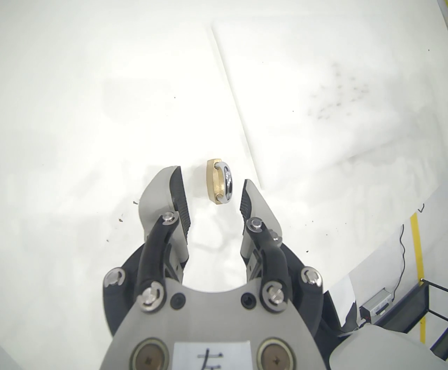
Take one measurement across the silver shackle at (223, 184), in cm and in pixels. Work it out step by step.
Physical size: about 3.6 cm
Opposite edges: (222, 161), (225, 203)
Size in the image = sqrt((225 - 222)^2 + (203 - 161)^2) = 42 px
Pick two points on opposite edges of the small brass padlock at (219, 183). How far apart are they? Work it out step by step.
Physical size: about 4.3 cm
Opposite edges: (219, 158), (219, 204)
Size in the image = 204 - 158 = 46 px
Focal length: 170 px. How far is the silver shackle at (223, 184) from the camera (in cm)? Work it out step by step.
Depth = focal length * physical size / size in the image = 170 * 3.6 / 42 = 14.6 cm
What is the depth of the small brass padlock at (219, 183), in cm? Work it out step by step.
Depth = focal length * physical size / size in the image = 170 * 4.3 / 46 = 15.9 cm
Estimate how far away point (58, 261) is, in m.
0.163
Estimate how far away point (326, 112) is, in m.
0.218
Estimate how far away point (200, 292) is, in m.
0.061
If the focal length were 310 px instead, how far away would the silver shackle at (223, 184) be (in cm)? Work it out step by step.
Depth = focal length * physical size / size in the image = 310 * 3.6 / 42 = 26.6 cm
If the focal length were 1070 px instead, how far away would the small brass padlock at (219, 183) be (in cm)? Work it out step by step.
Depth = focal length * physical size / size in the image = 1070 * 4.3 / 46 = 100.0 cm
